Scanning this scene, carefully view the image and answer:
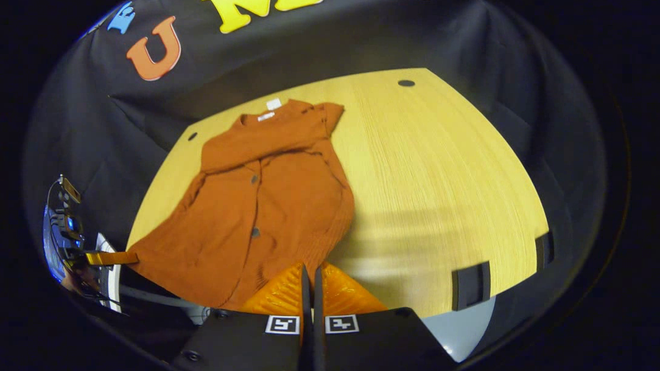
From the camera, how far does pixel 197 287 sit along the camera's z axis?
245 millimetres

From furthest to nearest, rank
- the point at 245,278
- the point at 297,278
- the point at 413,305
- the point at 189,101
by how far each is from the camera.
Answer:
the point at 189,101, the point at 245,278, the point at 413,305, the point at 297,278

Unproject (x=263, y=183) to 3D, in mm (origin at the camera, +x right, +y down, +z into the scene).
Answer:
(-136, -3, 384)

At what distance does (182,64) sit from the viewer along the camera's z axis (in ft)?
1.387

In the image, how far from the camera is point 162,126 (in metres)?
0.666

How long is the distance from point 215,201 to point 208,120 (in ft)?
1.811

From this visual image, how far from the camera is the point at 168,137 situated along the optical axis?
73.9 centimetres

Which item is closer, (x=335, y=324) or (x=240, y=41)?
(x=335, y=324)

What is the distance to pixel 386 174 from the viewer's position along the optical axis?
1.116 feet

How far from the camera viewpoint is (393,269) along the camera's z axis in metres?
0.243

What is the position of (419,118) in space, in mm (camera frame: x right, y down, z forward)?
(216, -176, 406)

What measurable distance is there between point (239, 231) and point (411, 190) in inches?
12.42

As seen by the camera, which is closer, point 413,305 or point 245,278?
point 413,305

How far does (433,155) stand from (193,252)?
52.3cm

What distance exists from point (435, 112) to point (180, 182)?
0.760 m

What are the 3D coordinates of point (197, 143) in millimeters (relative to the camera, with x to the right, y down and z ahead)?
(-488, -175, 587)

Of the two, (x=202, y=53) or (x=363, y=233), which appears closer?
(x=363, y=233)

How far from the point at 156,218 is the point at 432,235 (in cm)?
69.5

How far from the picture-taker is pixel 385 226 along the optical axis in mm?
285

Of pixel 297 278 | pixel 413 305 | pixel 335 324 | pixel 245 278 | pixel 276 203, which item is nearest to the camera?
pixel 335 324

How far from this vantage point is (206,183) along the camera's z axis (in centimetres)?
42.2

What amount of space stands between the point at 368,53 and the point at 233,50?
1.536 ft

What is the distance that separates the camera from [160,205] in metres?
0.438
